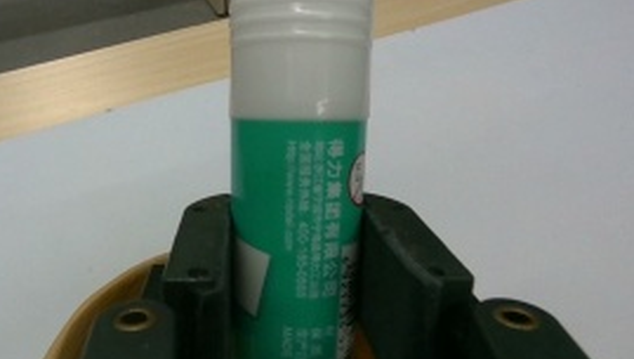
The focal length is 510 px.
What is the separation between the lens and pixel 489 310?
0.069m

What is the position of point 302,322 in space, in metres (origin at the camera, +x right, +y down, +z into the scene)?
(-0.002, 0.023, 0.080)

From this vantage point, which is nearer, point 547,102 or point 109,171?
point 109,171

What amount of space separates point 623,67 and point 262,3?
32.4 centimetres

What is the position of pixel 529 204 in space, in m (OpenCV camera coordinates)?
(0.096, 0.012, 0.248)

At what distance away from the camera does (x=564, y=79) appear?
1.054ft

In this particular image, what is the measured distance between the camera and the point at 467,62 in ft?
1.075

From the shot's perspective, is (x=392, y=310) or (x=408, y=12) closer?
(x=392, y=310)

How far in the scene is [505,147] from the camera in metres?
0.274

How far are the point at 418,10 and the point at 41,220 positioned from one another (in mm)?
311

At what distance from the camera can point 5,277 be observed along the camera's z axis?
19.5cm

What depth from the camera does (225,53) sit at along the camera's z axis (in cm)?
35.5

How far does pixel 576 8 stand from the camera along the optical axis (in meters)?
0.382

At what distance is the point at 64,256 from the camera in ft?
0.672

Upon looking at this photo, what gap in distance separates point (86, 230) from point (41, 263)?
2.3cm

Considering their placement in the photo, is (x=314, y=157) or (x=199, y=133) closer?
(x=314, y=157)

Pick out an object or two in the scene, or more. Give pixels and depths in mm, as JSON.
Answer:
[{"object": "glue stick", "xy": [295, 211], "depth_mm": 77}]
